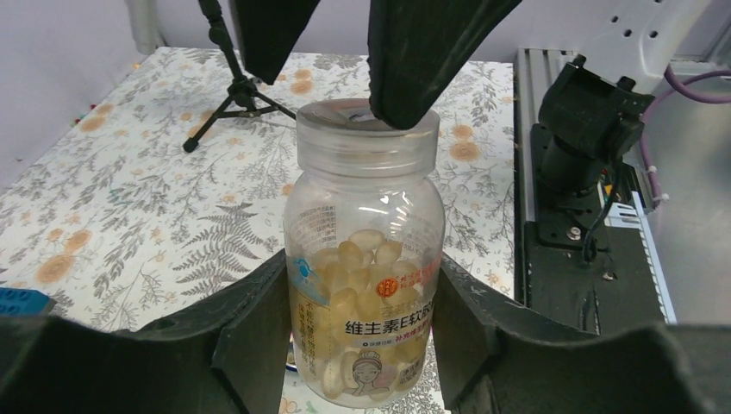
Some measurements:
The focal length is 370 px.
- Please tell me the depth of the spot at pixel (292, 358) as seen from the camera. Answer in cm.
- Roughly 34 centimeters.
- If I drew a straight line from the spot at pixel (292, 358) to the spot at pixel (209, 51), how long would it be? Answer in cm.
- Roughly 66 centimeters.
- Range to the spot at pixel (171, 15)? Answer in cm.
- Roughly 75 centimeters.
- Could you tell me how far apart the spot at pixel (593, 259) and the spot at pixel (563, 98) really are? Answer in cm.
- Roughly 17 centimeters.
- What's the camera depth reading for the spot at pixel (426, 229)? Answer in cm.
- Roughly 10 centimeters.
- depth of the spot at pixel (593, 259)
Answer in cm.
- Roughly 38 centimeters.
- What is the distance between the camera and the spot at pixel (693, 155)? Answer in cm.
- Roughly 46 centimeters.
